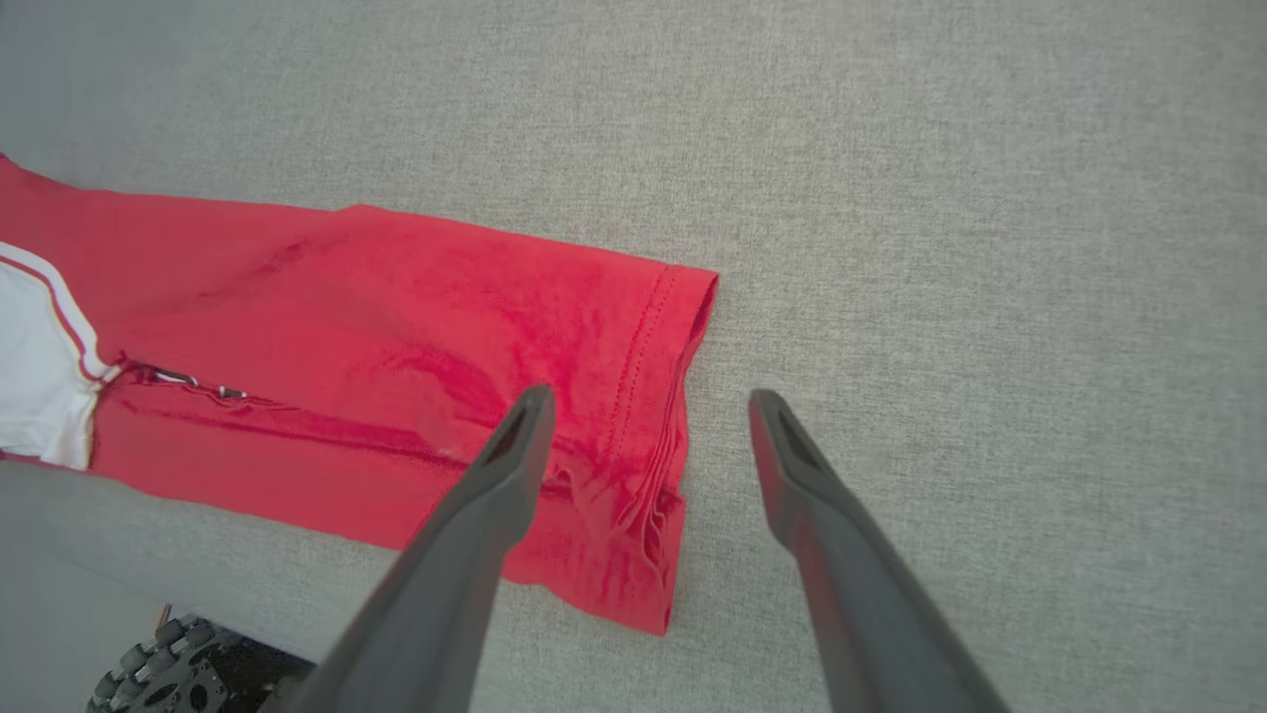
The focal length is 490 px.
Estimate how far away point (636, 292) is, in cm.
17.3
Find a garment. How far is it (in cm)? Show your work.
Location: (415, 376)
Endpoints: (307, 528), (370, 206)
Size in the image = √((370 - 307)² + (528 - 206)²) = 328 px
Physical size ≈ 14.4 cm
Distance from the camera = focal length · physical size / size in the image = 490 · 14.4 / 328 = 21.5 cm
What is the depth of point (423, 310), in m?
0.195
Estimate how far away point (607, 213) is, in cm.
19.6
